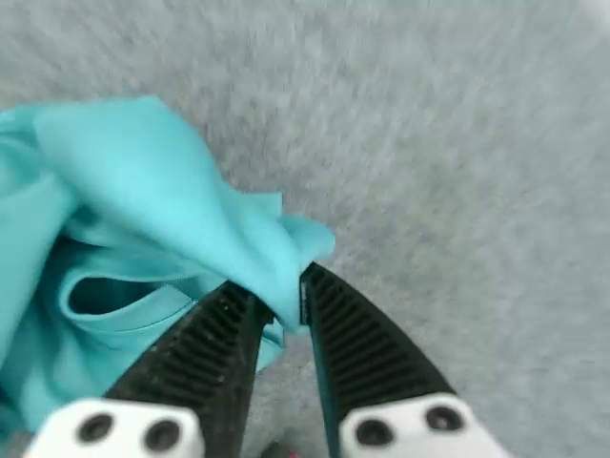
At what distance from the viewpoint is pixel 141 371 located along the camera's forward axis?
0.088 m

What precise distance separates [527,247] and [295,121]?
0.199 m

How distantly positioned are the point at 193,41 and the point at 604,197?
1.100 feet

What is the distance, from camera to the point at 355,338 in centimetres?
10.0

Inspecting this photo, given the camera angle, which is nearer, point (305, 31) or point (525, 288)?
point (305, 31)

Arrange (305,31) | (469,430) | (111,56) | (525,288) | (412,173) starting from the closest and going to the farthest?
(469,430) → (111,56) → (305,31) → (412,173) → (525,288)

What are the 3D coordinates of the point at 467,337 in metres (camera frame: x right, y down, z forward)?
(0.115, 0.079, 0.298)

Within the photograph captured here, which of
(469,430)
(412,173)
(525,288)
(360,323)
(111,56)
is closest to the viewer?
(469,430)

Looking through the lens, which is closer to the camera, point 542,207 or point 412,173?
point 412,173

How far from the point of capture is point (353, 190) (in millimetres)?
264

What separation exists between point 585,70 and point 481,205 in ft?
0.500

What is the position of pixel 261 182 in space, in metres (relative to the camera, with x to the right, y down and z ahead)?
(-0.022, -0.022, 0.242)

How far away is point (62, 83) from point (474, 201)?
0.845ft

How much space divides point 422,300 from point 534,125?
0.519 feet

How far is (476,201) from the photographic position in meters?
0.301

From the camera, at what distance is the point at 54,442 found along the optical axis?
0.070m

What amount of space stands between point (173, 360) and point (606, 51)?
1.369ft

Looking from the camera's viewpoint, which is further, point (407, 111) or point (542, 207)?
point (542, 207)

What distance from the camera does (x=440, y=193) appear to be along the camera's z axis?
290 mm

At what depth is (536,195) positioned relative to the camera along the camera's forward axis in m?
0.323

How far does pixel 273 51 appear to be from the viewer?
24.4 cm

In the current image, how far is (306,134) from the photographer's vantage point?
0.252 metres

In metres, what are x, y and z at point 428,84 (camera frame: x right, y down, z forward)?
(0.084, -0.090, 0.285)
